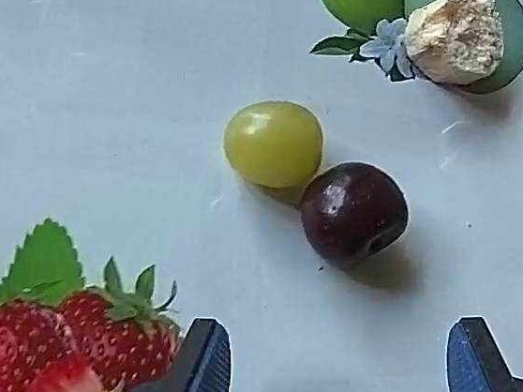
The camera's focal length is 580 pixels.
- To crop the green grape at pixel 273,143 out of this picture while leaving the dark plum in, which edge, left or right, should the crop come from?
- left
- Imagine showing someone this image flipped left-to-right; which object would they see farther right, the green grape at pixel 273,143 or the dark plum?
- the green grape
